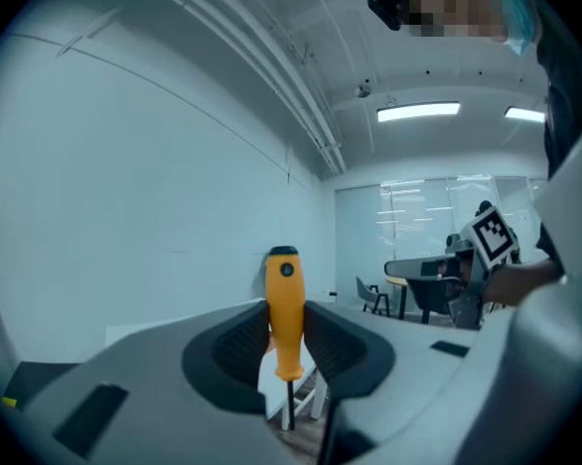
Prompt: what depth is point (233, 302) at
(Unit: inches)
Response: 43.9 in

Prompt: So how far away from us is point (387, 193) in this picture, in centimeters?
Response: 253.2 cm

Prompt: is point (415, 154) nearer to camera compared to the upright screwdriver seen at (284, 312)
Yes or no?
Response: no

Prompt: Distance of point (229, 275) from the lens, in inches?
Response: 43.6 in

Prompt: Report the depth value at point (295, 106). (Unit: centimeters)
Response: 142.9 cm

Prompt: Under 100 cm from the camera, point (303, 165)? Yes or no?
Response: no

